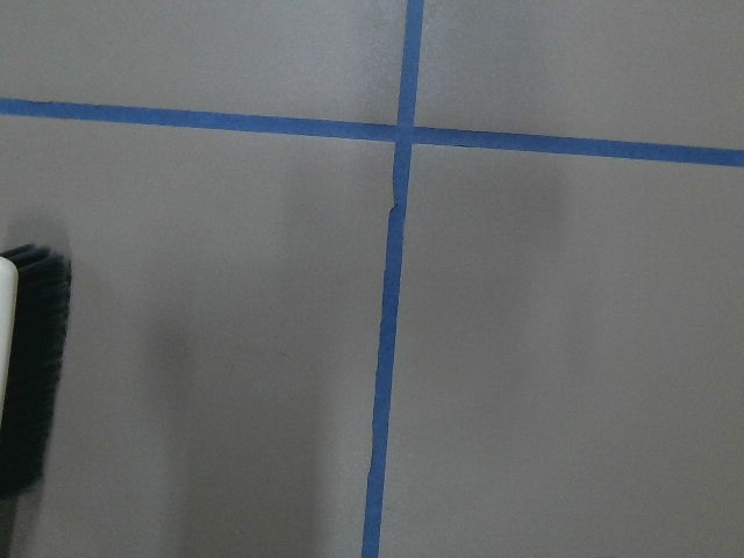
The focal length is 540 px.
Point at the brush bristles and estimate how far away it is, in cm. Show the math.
Pixel: (29, 373)
Edge pixels: (35, 247), (35, 480)
Span in pixels = 480 - 247 = 233 px
True span ≈ 14.3 cm
Distance from the camera = focal length · true span / span in pixels = 540 · 14.3 / 233 = 33.1 cm
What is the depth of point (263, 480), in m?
0.33
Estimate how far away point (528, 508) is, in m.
0.32
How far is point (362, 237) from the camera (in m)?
0.33
